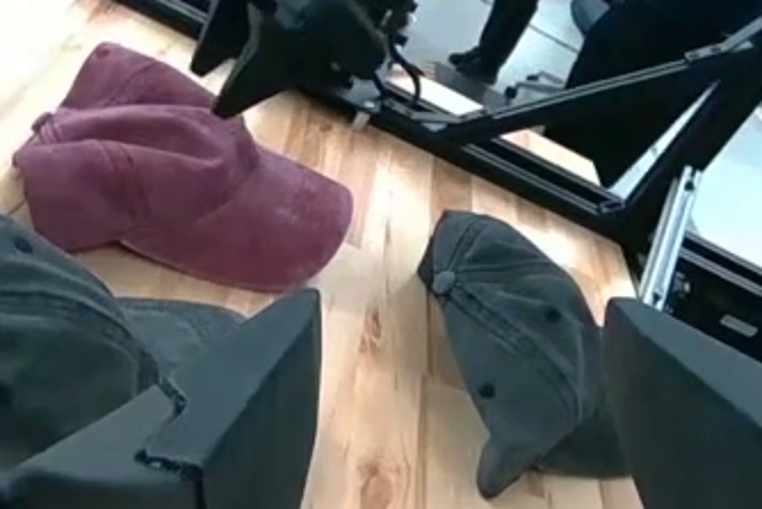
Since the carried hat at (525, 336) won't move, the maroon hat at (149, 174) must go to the right in the image to meet it.
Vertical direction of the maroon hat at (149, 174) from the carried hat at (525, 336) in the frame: up
